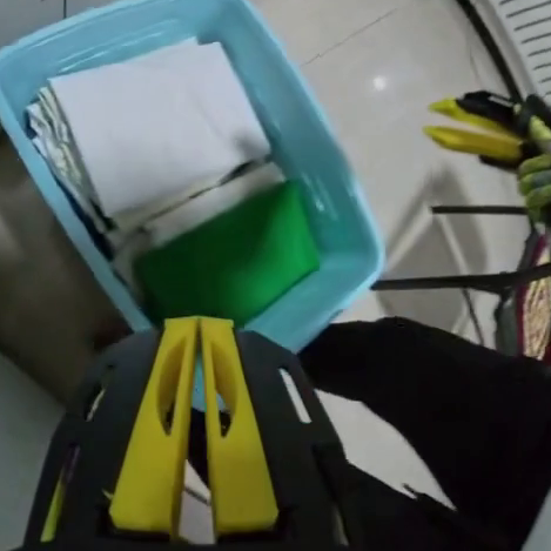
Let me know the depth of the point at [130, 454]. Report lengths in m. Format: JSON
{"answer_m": 0.063}
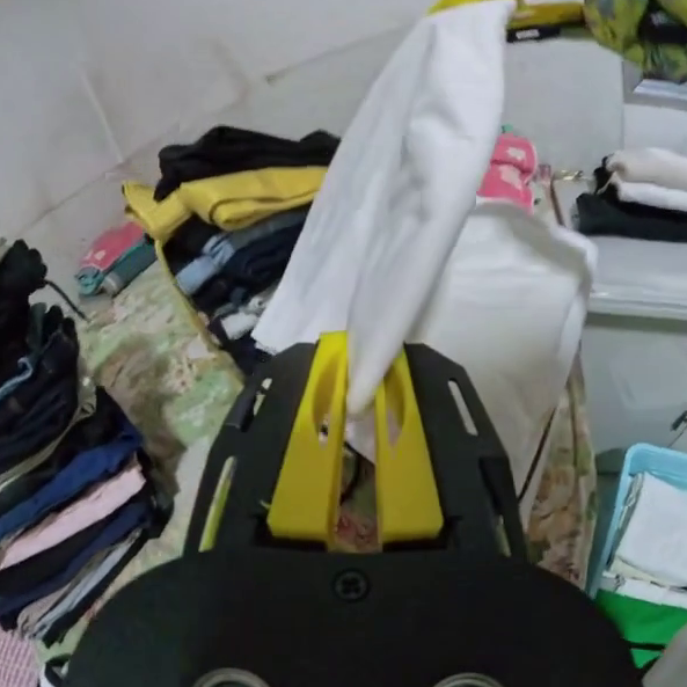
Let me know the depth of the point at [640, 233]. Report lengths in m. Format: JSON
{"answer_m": 0.469}
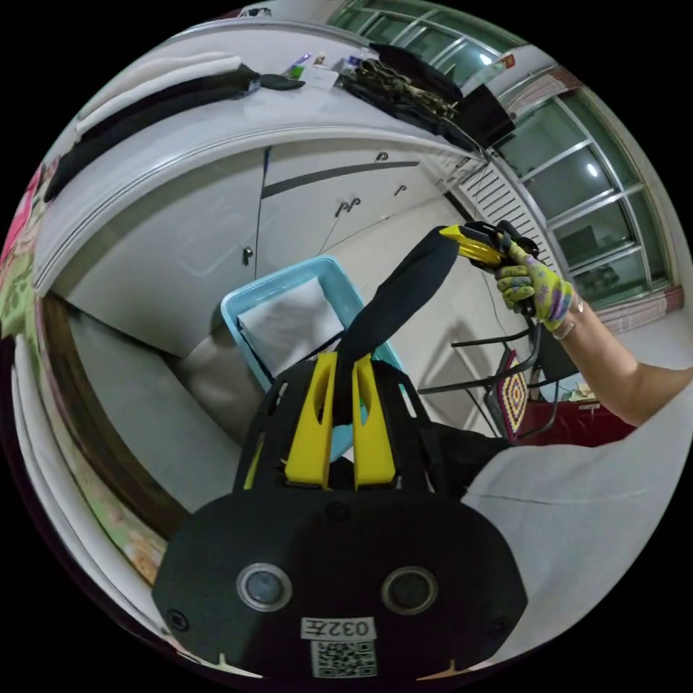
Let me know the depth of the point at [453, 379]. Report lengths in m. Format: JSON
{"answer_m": 1.218}
